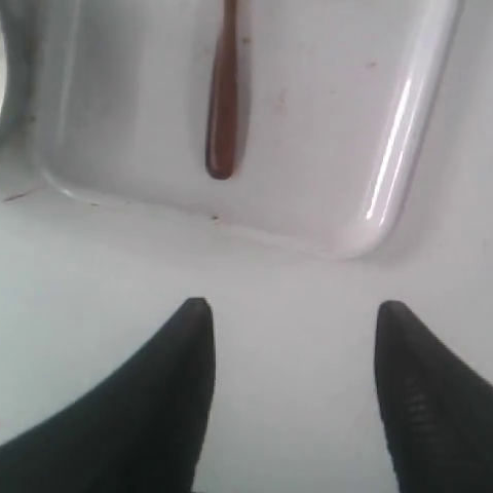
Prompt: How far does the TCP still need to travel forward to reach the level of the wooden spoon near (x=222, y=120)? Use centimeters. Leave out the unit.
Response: 16.9

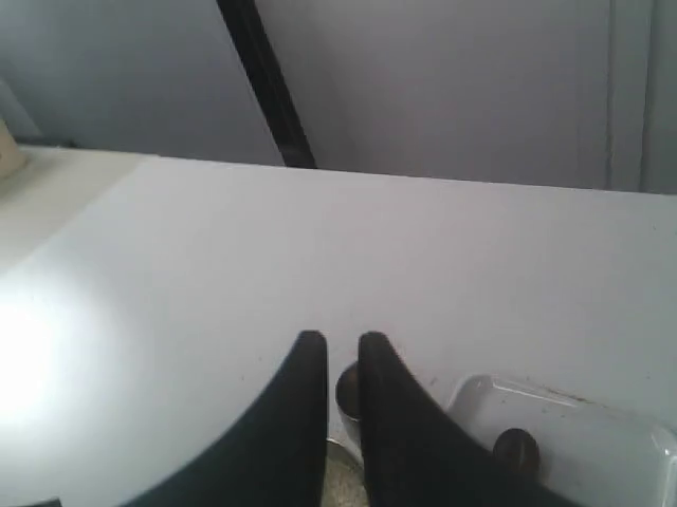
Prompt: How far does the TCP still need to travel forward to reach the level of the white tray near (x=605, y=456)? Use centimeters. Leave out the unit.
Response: 25.6

